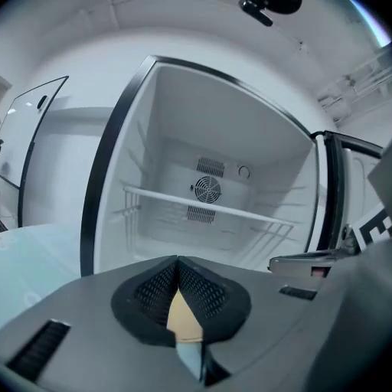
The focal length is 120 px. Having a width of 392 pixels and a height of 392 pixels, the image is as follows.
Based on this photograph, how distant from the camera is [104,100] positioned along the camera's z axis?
47.7 cm

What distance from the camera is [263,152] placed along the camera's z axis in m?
0.303

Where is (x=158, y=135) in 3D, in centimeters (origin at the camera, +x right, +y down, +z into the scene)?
(-9.0, -15.4, 26.0)

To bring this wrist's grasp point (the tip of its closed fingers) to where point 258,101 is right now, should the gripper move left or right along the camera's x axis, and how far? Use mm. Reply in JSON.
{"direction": "right", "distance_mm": 118}

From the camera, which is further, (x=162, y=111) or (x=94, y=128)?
(x=94, y=128)

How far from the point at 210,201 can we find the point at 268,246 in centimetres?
20.8

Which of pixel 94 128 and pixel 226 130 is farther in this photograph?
pixel 94 128

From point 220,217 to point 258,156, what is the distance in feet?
0.732

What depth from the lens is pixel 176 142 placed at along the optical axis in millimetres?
323

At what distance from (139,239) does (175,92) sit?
36.5cm

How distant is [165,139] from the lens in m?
0.309

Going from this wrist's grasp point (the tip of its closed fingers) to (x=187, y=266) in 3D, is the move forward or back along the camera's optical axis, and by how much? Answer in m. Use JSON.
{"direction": "back", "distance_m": 0.025}

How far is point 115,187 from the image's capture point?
0.387 ft

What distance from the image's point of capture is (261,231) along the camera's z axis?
322 mm

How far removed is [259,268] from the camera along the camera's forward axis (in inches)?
11.17

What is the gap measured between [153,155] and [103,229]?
219 mm

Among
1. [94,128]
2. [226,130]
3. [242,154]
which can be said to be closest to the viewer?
[226,130]

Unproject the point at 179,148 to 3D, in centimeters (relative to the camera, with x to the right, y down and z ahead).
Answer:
(-4.7, -14.1, 32.7)

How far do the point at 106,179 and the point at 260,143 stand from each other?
331 mm

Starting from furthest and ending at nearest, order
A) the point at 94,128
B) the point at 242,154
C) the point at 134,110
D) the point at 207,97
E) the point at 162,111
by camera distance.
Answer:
the point at 94,128 > the point at 242,154 > the point at 162,111 > the point at 207,97 > the point at 134,110

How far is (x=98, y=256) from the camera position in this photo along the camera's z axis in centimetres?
9.9

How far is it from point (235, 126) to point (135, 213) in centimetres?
29.3

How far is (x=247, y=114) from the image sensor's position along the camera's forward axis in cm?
19.0

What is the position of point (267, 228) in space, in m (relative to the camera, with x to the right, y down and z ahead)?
(0.206, 0.092, 0.304)

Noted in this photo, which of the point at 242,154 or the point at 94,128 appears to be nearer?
the point at 242,154

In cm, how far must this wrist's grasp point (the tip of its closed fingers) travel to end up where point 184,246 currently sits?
25.2

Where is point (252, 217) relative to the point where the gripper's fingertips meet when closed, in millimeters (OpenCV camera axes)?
(105, -17, 84)
